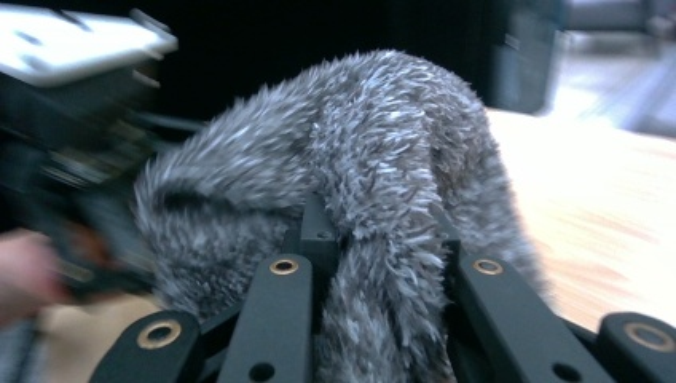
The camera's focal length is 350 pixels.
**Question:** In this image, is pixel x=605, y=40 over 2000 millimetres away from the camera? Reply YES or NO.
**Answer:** YES

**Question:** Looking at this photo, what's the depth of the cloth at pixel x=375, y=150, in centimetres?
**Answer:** 8.6 centimetres

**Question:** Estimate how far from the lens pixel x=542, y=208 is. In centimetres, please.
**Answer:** 32.2 centimetres

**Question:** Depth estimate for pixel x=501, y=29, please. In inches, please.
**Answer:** 48.9 inches

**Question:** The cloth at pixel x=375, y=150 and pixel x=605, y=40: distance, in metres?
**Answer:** 3.773 metres

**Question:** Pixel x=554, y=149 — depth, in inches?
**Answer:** 16.0 inches

